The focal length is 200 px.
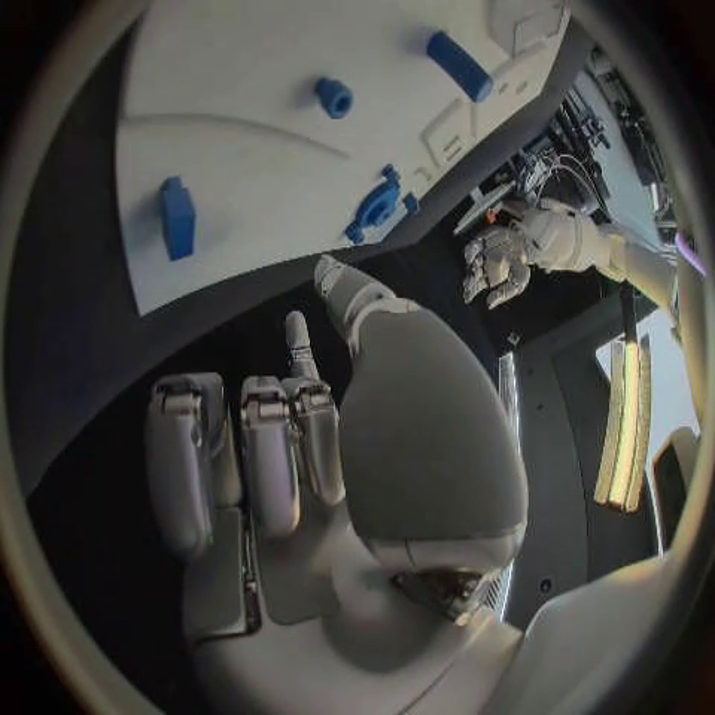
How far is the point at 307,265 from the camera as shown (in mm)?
275

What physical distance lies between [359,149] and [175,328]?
0.20 metres

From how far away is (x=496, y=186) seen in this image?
3.603 feet

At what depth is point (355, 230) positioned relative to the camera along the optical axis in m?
0.23

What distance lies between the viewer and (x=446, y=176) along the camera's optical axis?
0.28 m

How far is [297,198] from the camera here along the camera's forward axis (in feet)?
0.43

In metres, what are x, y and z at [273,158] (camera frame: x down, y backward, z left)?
(-0.091, -0.087, 0.045)

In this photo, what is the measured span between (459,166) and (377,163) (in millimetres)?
243

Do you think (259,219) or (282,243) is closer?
(259,219)

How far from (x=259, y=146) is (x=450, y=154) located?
0.825 ft

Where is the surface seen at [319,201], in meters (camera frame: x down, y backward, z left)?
(-0.109, -0.154, 0.029)

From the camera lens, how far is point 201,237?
95mm

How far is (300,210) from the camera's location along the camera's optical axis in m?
0.15

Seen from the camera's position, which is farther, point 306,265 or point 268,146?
point 306,265

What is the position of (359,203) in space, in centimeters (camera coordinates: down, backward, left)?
(-13.9, -20.1, -0.8)

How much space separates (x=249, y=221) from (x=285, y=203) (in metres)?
0.03

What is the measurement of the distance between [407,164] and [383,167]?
0.144 feet

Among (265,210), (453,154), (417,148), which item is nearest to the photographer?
(265,210)

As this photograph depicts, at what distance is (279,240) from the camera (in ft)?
0.53

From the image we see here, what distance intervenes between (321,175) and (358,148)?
3.4cm

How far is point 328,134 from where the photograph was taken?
0.09 m

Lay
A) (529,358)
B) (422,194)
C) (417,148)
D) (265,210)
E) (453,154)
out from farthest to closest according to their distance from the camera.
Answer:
(529,358) > (422,194) > (453,154) > (417,148) > (265,210)
